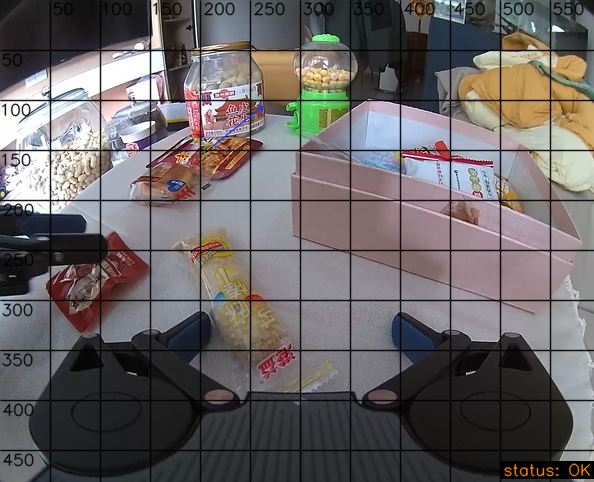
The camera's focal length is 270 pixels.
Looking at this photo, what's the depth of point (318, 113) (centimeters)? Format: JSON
{"value_cm": 33.7}

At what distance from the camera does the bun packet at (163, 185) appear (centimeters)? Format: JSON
{"value_cm": 22.8}

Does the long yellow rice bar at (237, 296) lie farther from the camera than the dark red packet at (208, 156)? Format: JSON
{"value": false}

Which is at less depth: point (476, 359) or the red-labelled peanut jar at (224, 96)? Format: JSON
{"value": "point (476, 359)"}

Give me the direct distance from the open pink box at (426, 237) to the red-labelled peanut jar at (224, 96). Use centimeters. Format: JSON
{"value_cm": 30.9}

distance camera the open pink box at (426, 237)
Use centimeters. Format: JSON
{"value_cm": 15.6}

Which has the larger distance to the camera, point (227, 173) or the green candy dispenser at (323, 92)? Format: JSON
{"value": "green candy dispenser at (323, 92)"}

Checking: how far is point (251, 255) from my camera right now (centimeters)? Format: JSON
{"value_cm": 19.3}

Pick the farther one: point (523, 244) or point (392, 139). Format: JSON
{"value": "point (392, 139)"}

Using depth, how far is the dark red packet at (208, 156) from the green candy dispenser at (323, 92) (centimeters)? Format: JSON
{"value_cm": 17.2}

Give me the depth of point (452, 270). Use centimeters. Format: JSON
{"value_cm": 16.1}

